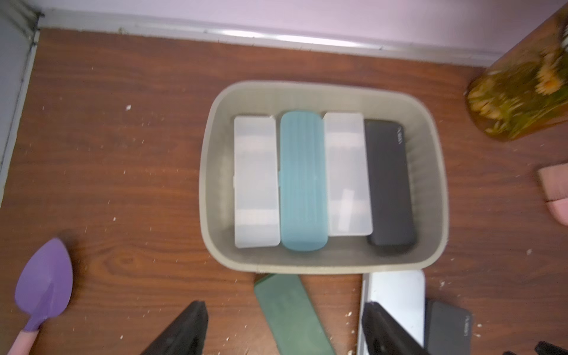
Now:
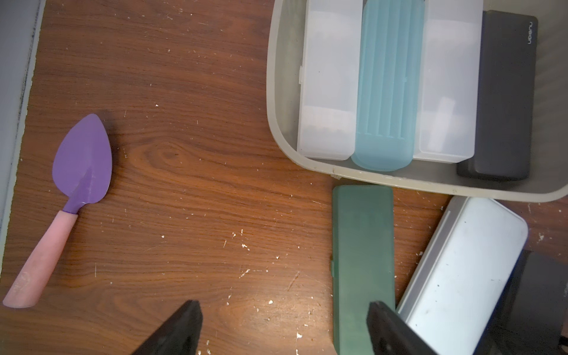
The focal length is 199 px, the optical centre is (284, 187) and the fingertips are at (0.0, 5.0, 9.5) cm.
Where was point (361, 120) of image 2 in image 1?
[284, 213]
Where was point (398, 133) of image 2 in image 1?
[314, 219]
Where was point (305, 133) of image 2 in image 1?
[239, 230]
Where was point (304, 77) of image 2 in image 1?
[235, 183]
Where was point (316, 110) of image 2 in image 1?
[246, 212]
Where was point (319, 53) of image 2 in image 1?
[246, 166]
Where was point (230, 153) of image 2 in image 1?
[181, 251]
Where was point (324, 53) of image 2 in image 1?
[249, 166]
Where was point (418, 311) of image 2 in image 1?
out of view
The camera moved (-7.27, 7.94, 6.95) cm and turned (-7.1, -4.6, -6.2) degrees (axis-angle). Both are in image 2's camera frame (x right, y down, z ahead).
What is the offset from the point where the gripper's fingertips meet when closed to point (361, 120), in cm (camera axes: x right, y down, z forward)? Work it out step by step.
In image 1: (284, 213)
Lens distortion: small, but non-square pixels can throw off triangulation
Estimated depth ≈ 24.7 cm
Right of the camera ≈ 9.6 cm
Down from the camera ≈ -7.7 cm
Offset = (right, down, depth) - fingertips = (9.6, -7.7, 24.7) - (0.0, 5.0, 9.5) = (9.6, -12.7, 15.2) cm
Between the fingers? no
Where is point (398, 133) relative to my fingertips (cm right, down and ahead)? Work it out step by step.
In image 1: (314, 219)
Lens distortion: small
Corrected for the turn = (314, 219) rotated by (7.1, 4.6, 6.2) degrees = (328, 198)
Disparity in x = 328 - 398 = -70 px
Pixels from centre = 328 - 284 = 44 px
Depth = (focal length · move right - pixels from centre · move ahead) / disparity = (199 · (-7.27) - 44 · 6.95) / (-70) = (-1446.73 - 305.8) / (-70) = -1752.53 / (-70) = 25.0 cm
Right of the camera ≈ 14.3 cm
Down from the camera ≈ -6.4 cm
Offset = (right, down, depth) - fingertips = (14.3, -6.4, 25.0) - (0.0, 5.0, 9.5) = (14.3, -11.4, 15.5) cm
Between the fingers? no
